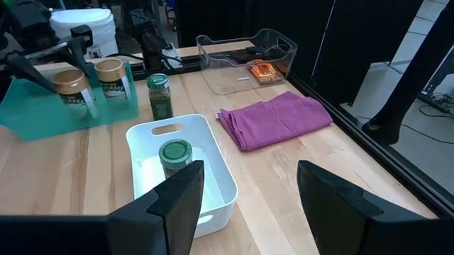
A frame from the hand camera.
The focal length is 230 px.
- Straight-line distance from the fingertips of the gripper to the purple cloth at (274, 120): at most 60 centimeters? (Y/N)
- Y
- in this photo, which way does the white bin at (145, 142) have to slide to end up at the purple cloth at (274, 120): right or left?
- Right
